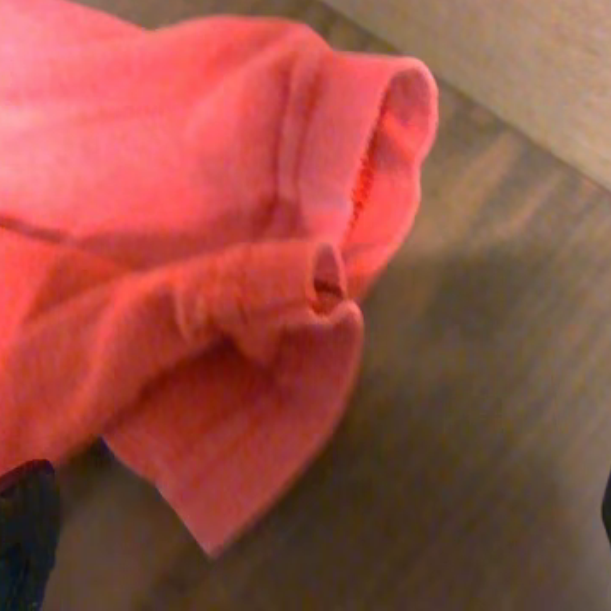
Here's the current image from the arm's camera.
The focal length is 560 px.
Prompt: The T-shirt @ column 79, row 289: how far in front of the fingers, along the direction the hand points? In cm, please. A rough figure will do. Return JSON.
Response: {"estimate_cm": 4}

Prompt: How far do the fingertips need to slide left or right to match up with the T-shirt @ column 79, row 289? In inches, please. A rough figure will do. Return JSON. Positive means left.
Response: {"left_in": 2}

